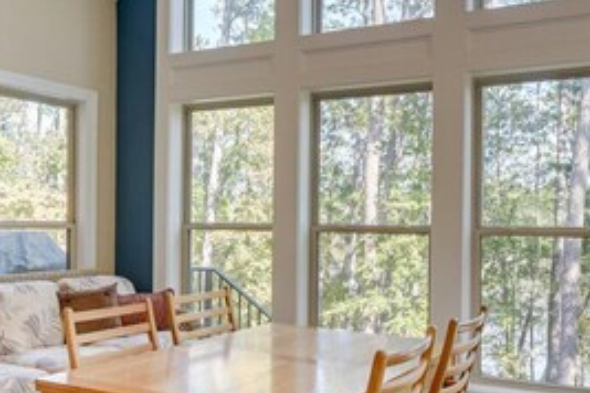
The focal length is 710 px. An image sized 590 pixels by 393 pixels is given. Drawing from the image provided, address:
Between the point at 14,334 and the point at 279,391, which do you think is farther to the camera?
the point at 14,334

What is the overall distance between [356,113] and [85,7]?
2271 mm

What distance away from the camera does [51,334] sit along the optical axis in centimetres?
444

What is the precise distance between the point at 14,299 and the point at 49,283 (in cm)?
34

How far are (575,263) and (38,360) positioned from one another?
10.2 ft

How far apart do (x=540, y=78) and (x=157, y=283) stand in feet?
9.80

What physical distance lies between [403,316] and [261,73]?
73.7 inches

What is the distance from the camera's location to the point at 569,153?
4.05 m

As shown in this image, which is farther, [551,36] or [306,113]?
[306,113]

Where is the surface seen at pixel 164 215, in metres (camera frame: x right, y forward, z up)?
(-0.96, 5.22, -0.14)

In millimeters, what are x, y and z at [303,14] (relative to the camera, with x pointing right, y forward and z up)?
(57, 4731, 1200)

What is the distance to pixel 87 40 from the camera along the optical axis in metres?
5.36

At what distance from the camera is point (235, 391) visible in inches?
81.7

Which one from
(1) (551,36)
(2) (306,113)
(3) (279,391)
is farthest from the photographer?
(2) (306,113)

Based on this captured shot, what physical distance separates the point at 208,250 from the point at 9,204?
4.62 ft

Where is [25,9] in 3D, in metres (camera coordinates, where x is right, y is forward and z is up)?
(-1.84, 4.88, 1.27)

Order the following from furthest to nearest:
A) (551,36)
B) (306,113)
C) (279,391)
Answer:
(306,113), (551,36), (279,391)

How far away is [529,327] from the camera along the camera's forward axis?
4098mm

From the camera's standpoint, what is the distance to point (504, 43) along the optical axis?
13.4ft

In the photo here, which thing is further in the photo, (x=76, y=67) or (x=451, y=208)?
(x=76, y=67)

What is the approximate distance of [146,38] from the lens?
548cm

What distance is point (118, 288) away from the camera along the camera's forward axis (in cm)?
500

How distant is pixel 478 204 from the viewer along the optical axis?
14.0 feet
